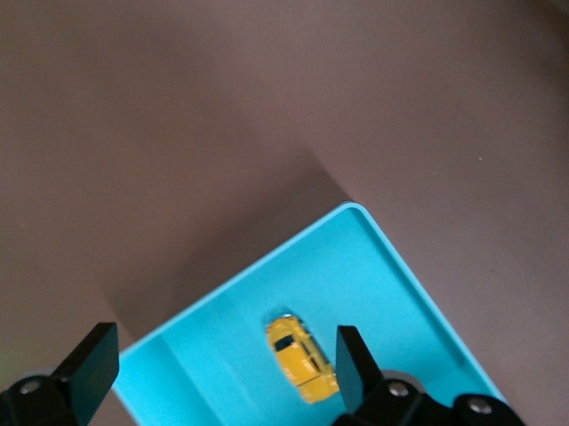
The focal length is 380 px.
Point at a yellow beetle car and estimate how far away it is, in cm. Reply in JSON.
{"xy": [305, 364], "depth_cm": 42.2}
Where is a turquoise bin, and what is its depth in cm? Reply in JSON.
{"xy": [204, 372], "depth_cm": 48.5}
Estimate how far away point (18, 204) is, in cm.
51.7
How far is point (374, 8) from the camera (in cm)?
39.0
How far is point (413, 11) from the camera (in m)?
0.38
